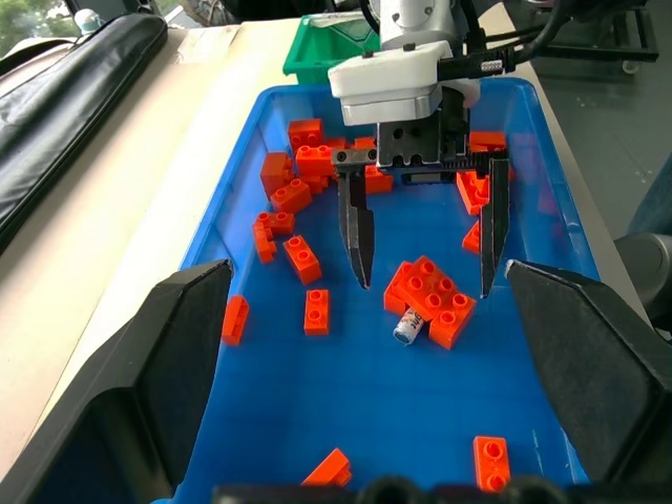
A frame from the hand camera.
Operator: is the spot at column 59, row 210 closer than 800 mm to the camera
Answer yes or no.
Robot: yes
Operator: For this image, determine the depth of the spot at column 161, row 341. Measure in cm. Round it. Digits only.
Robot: 6
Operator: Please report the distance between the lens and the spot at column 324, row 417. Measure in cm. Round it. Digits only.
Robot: 24
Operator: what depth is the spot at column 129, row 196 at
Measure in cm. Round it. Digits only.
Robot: 38
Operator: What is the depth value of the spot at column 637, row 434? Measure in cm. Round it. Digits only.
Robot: 6
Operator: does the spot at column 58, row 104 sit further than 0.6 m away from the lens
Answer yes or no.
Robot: no
